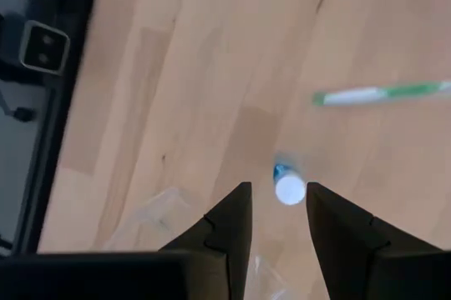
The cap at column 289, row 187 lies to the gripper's right.
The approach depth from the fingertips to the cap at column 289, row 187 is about 3.3 in.
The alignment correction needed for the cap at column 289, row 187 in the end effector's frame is 0.5 in to the right and 1.7 in down.
